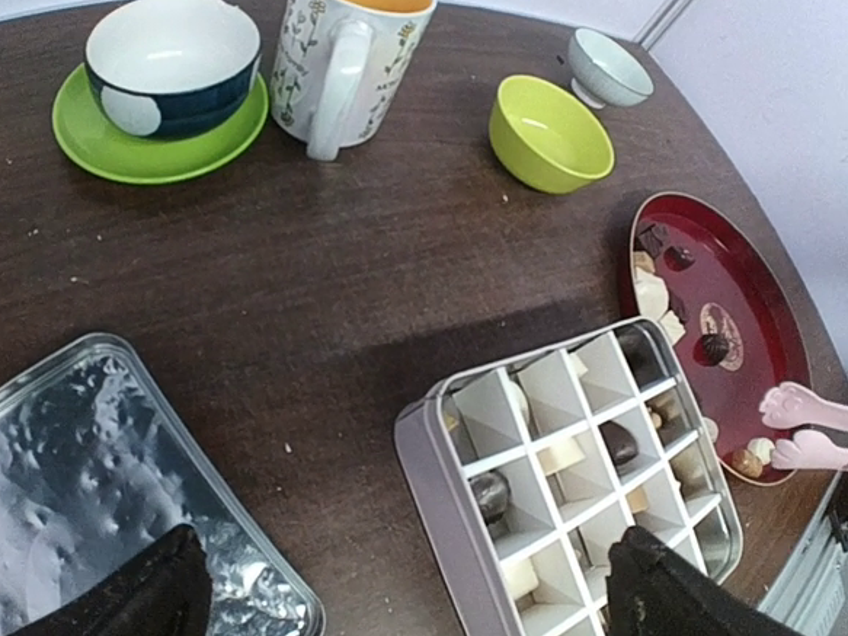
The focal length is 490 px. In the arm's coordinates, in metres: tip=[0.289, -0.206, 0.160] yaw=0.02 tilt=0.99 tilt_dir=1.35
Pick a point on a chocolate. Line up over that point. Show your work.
Chocolate: at (716, 347)
Where the gripper would land: (302, 557)
Gap right in the image ≈ 0.339 m
Gap up in the image ≈ 0.159 m
Image right, in the arm's axes = (cos(yaw), sin(yaw)) = (cos(0.02), sin(0.02)) = (1.000, 0.020)
Image up, in the arm's axes = (-sin(yaw), cos(yaw)) = (-0.020, 1.000)
Move = gap right × image right + gap up × image up = 0.339 × (1.000, 0.020) + 0.159 × (-0.020, 1.000) = (0.336, 0.166) m
Target = tip + move = (0.289, -0.206) + (0.336, 0.166) = (0.625, -0.040) m
Distance to move = √(0.336² + 0.166²) = 0.375 m
Lined up before moving (within 0.02 m)? 0.375 ≥ 0.02, so no
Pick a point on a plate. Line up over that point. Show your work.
Plate: at (108, 153)
Where the gripper would land: (302, 557)
Gap right in the image ≈ -0.155 m
Gap up in the image ≈ 0.210 m
Image right, in the arm's axes = (cos(yaw), sin(yaw)) = (cos(0.02), sin(0.02)) = (1.000, 0.020)
Image up, in the arm's axes = (-sin(yaw), cos(yaw)) = (-0.020, 1.000)
Move = gap right × image right + gap up × image up = -0.155 × (1.000, 0.020) + 0.210 × (-0.020, 1.000) = (-0.159, 0.207) m
Target = tip + move = (0.289, -0.206) + (-0.159, 0.207) = (0.130, 0.001) m
Distance to move = √((-0.159)² + 0.207²) = 0.261 m
Lined up before moving (within 0.02 m)? 0.261 ≥ 0.02, so no
